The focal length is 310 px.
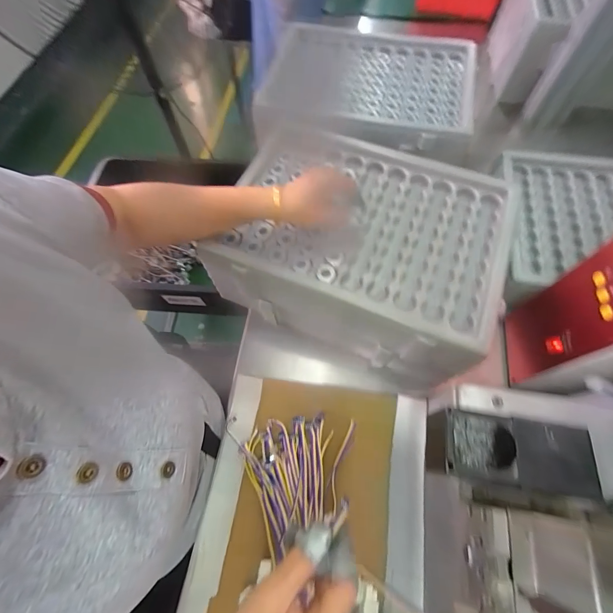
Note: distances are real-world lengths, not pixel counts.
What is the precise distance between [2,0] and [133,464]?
123.0 cm

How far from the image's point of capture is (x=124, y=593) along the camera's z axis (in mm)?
206

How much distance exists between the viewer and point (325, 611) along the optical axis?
0.199 meters

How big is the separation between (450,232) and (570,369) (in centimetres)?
22.2

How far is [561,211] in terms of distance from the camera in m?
0.557

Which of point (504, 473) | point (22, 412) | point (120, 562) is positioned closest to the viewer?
point (22, 412)

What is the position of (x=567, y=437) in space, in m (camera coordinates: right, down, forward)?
(0.211, 0.106, 0.255)

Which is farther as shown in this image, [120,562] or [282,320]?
[282,320]

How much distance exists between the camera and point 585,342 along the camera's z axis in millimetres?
352

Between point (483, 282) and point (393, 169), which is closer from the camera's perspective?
point (483, 282)

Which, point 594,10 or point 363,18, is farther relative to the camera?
point 363,18

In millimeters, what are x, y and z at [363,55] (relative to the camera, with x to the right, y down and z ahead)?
(123, -536, 672)

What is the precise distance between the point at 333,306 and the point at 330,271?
47 mm

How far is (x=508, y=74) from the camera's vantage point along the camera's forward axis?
2.607 ft

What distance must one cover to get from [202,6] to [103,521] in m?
1.863

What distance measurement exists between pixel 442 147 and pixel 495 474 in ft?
1.749

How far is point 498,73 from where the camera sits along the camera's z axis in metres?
0.818

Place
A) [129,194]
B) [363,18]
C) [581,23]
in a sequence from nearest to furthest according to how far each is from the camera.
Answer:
1. [129,194]
2. [581,23]
3. [363,18]

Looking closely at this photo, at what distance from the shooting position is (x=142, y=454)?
231 mm

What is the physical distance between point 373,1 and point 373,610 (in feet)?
5.030

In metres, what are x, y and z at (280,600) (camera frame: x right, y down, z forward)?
(-0.017, 0.195, 0.209)

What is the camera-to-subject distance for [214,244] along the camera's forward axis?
426 mm

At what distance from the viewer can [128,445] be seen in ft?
0.735
